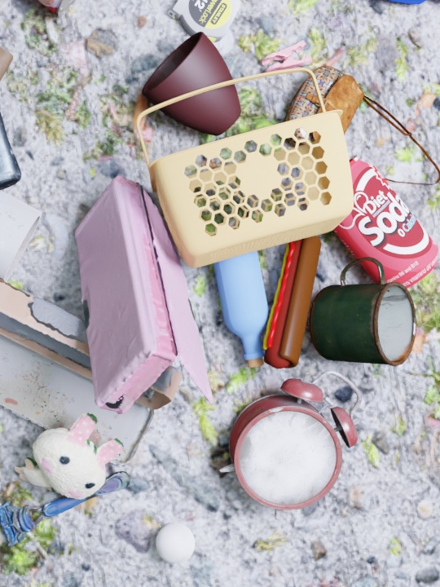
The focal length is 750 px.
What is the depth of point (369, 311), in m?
0.74
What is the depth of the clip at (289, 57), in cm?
83.0
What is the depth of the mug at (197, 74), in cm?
79.3
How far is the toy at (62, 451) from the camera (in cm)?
74.3
